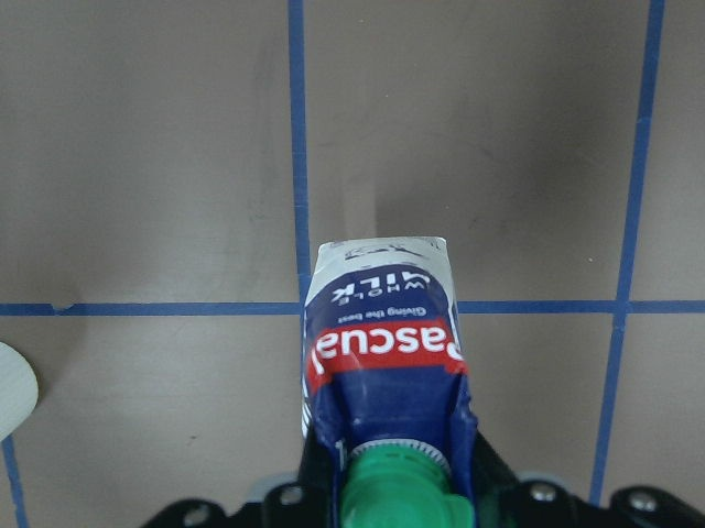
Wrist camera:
Distance to the spot at (572,66) exceeds distance to the spot at (407,498) by how much? Answer in a sentence.
Along the viewing axis, the spot at (572,66) lies beyond the spot at (407,498) by 21.6 centimeters.
What's the camera depth reading for the spot at (205,319)? Answer in a sentence.
Relative to the camera, the spot at (205,319) sits at a depth of 38.3 centimeters.
What's the distance to the spot at (175,341) from the camera position? Answer in a sentence.
Measured from the camera, the spot at (175,341) is 38.8 centimeters away.
What's the z-distance of the spot at (366,31) from the camera? Answer in a sentence.
The camera depth at the spot at (366,31) is 33.4 centimeters.
Work out how far the spot at (295,161) is from the spot at (366,31). Answer in a sentence.
Measured in 3D, the distance from the spot at (295,161) to the spot at (366,31) is 9.7 centimeters.
From the spot at (407,498), how far is the spot at (572,66)? Answer in a sentence.
Taking depth into account, the spot at (407,498) and the spot at (572,66) are 31.5 centimeters apart.
How far into the scene is the spot at (100,111), counting from the camera? Answer in a sentence.
The spot at (100,111) lies at roughly 34.5 centimeters from the camera.
